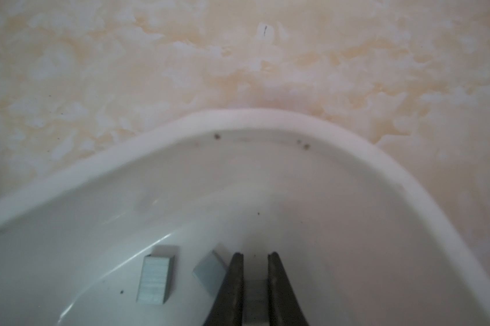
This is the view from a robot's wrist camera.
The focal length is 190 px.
**Question:** Could you estimate how far the small grey staple block near (154,285) is from the camera? Reply in plain English.
**Answer:** Relative to the camera, the small grey staple block near (154,285) sits at a depth of 3.6 in.

**Question:** need width of the small grey staple block near (154,285)
Reply in plain English.
**Answer:** The breadth of the small grey staple block near (154,285) is about 0.6 in.

